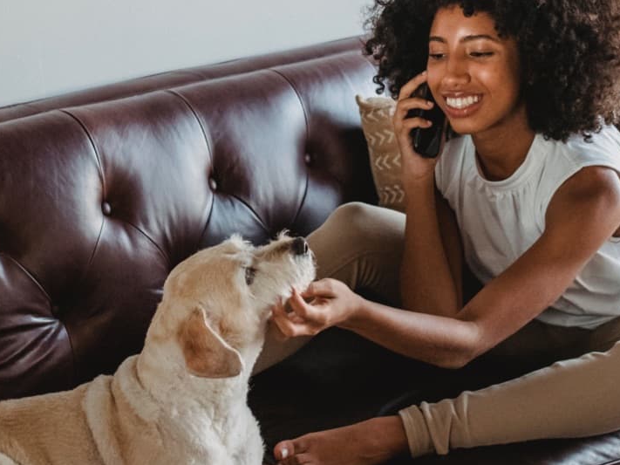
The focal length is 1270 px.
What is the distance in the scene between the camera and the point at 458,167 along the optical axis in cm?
249

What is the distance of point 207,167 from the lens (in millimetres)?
2449

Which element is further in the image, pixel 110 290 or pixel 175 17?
pixel 175 17

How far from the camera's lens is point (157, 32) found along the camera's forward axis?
9.28ft

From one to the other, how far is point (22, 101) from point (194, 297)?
99cm

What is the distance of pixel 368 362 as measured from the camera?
243 centimetres

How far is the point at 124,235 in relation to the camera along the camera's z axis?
2.30m

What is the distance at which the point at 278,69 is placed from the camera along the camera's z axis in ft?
8.71

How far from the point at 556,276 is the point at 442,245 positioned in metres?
0.27

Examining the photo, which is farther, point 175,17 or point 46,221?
point 175,17

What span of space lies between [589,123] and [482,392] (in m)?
0.54

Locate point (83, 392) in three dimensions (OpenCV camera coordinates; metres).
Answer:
(-0.34, 0.24, 1.93)

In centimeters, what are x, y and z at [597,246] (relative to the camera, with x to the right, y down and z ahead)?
(51, 2, 223)

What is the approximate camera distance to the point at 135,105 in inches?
94.8

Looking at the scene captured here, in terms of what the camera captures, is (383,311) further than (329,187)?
No

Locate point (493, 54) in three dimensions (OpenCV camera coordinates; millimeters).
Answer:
(330, -321, 2295)

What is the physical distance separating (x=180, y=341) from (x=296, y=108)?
0.90 meters

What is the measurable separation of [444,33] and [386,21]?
0.92 feet

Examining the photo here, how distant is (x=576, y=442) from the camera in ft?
7.05

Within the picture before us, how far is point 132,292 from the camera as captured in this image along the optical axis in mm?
2278

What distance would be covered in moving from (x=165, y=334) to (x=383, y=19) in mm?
1010
